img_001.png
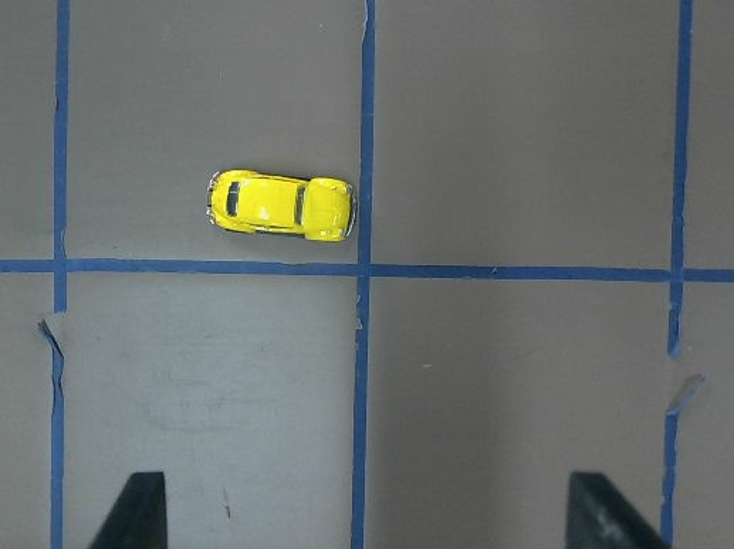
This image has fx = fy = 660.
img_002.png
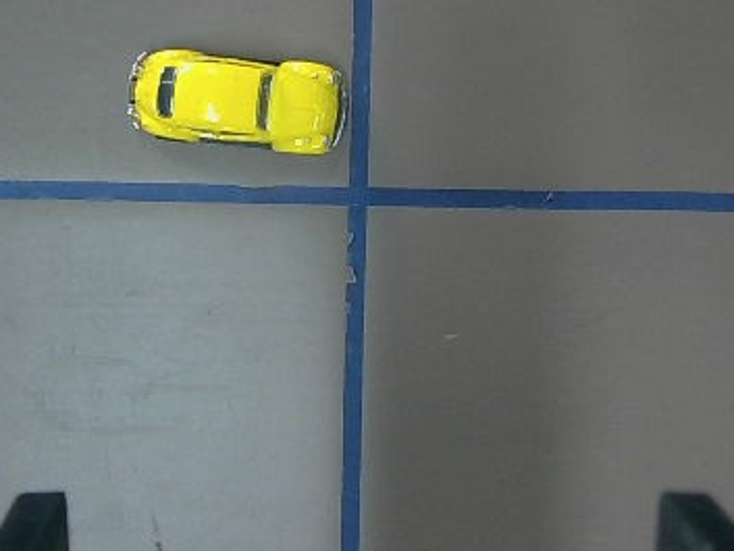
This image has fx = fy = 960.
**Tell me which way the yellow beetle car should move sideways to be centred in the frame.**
Right

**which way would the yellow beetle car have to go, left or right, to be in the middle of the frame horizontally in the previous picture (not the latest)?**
Right

